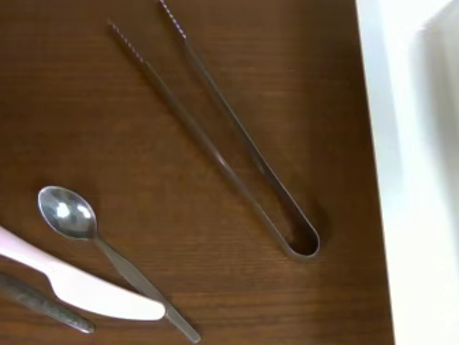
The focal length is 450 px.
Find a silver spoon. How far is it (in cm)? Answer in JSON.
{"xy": [66, 211], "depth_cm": 28.2}
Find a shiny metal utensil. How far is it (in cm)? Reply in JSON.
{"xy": [303, 251], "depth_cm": 29.9}
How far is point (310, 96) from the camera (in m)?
0.325
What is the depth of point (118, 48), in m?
0.330
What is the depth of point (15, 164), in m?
0.307
